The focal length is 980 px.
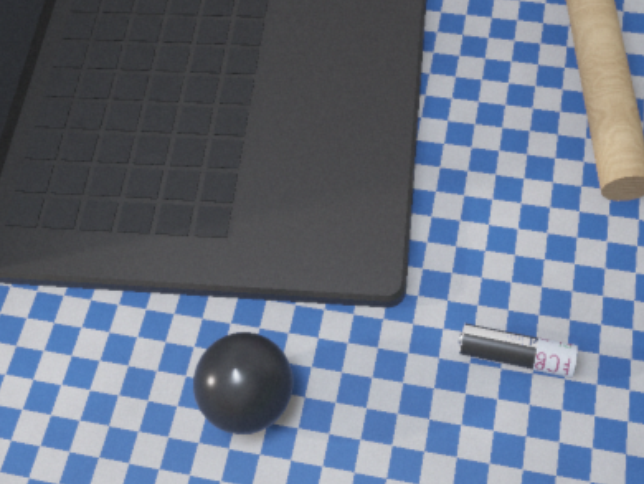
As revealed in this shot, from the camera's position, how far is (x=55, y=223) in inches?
18.96

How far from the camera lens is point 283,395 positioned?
1.369 feet

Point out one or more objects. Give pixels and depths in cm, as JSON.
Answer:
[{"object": "battery", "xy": [519, 351], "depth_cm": 43.1}, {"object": "ball", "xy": [243, 384], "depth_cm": 40.8}]

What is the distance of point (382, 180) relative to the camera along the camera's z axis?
475mm

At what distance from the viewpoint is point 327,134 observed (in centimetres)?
48.9

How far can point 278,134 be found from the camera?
492mm

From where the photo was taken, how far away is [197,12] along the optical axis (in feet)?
1.739
